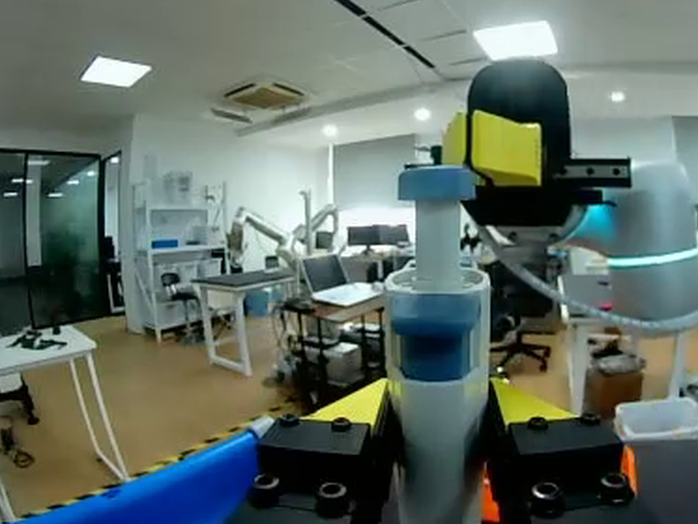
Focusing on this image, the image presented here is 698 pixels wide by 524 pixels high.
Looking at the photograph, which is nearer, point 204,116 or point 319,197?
point 204,116

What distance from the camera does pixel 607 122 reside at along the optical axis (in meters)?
4.047

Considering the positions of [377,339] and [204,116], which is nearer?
[377,339]

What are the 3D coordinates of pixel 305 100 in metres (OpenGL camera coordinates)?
(-0.557, 1.839, -4.318)

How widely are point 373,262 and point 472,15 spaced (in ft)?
12.170

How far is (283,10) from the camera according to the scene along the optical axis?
2.288 m

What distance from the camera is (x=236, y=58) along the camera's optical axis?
3035 mm

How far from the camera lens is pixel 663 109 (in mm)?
3380

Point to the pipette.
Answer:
[435,328]

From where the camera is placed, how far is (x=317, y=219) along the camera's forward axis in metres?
3.546

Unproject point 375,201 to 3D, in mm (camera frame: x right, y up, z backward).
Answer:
(399, 940, -6119)

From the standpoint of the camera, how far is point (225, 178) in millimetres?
5283

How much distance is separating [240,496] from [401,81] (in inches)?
160.36

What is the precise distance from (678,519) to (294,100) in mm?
4572

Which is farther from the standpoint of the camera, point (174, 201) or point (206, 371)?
point (174, 201)

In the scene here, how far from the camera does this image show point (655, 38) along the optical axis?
2.020m

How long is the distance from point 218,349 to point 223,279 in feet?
2.873

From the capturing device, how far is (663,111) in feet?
11.238
